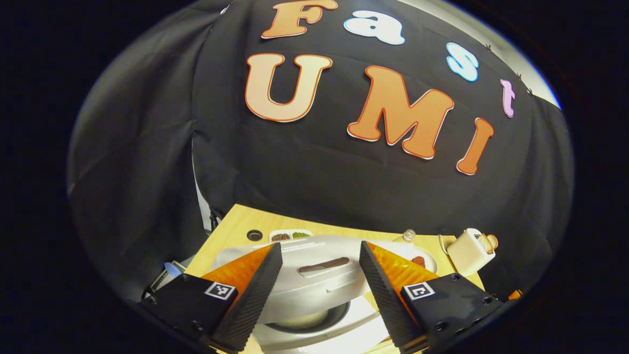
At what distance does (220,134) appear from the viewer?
1.926ft

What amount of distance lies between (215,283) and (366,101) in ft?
1.766

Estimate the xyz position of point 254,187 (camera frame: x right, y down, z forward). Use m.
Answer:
(-0.248, 0.050, 0.666)

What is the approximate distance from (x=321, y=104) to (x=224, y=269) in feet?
1.642

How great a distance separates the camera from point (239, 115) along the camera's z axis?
527mm

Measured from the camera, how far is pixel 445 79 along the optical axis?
0.350 m

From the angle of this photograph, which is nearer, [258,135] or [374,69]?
[374,69]

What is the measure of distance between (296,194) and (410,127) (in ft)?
1.620

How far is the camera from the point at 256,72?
430mm

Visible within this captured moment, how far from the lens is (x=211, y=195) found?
2.508ft

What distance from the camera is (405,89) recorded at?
0.401m

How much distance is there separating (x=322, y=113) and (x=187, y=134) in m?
0.587

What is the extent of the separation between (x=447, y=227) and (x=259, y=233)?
2.929ft

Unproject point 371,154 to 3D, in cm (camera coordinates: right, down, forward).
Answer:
(18.4, -8.2, 52.8)

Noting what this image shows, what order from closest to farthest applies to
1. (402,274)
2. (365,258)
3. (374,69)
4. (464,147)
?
(402,274)
(365,258)
(374,69)
(464,147)

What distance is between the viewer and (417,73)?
0.365m

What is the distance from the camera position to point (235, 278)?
0.082m

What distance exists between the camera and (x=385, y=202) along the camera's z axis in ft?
2.013

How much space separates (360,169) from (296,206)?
30.5 centimetres

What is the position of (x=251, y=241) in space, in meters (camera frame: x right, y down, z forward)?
(-0.213, 0.241, 0.502)

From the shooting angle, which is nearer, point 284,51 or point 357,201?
point 284,51

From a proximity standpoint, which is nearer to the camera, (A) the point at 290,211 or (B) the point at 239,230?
(B) the point at 239,230

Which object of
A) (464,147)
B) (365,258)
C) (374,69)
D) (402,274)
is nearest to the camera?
(402,274)
